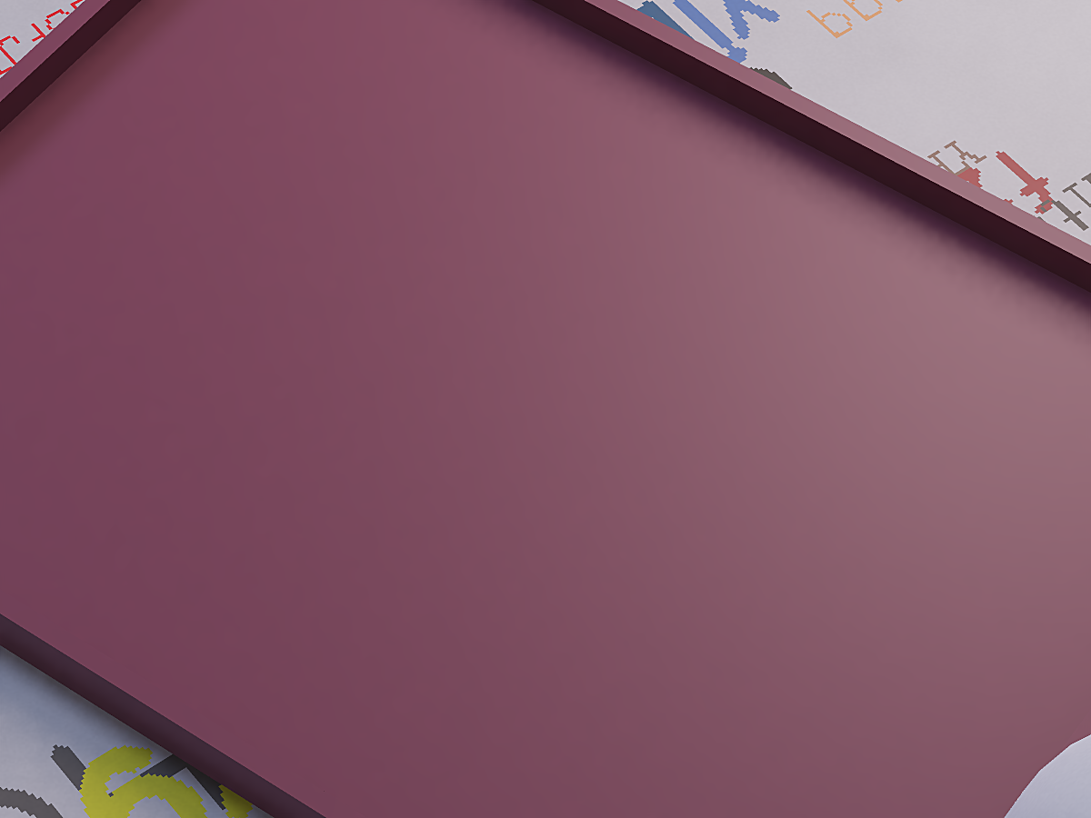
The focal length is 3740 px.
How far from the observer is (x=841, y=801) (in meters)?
0.61

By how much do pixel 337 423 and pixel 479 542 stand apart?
1.39 inches

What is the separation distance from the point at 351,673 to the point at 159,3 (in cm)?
15.8

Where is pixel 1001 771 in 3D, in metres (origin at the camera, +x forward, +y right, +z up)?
(0.612, 0.075, -0.059)

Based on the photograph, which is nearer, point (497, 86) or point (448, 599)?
point (448, 599)

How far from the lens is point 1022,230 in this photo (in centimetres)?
67.5

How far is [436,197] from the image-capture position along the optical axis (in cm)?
68.5

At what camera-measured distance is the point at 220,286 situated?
2.200ft

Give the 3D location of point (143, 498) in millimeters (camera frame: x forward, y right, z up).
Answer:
(641, -69, -15)

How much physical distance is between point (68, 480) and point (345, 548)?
0.05m

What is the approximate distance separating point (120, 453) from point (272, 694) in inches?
2.24

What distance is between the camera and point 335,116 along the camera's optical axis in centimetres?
69.6

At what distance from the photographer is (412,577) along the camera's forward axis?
2.076 feet

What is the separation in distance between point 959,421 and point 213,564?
0.13 metres

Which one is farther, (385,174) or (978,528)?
(385,174)

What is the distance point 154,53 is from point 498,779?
0.17m

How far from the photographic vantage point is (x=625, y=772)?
0.61 metres

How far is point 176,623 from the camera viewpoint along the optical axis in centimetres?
62.6

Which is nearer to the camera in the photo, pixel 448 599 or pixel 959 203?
pixel 448 599

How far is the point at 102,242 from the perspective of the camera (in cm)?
67.6

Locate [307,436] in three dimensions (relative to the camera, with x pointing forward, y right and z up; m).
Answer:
(0.650, -0.041, -0.005)
